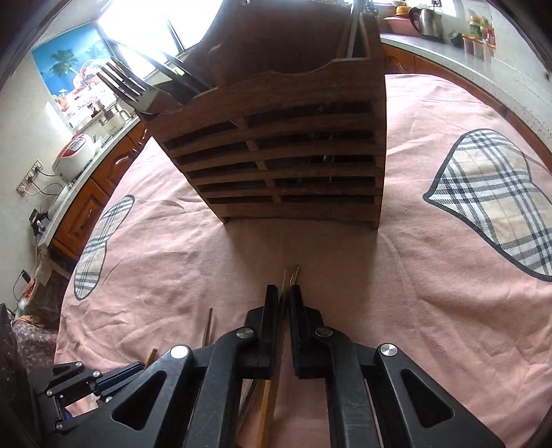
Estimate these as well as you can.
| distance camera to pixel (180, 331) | 14.3 cm |
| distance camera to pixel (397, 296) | 11.4 cm |
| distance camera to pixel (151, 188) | 29.3 cm |
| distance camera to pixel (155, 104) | 10.4 cm |
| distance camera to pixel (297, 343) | 7.5 cm |
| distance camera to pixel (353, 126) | 8.7 cm |
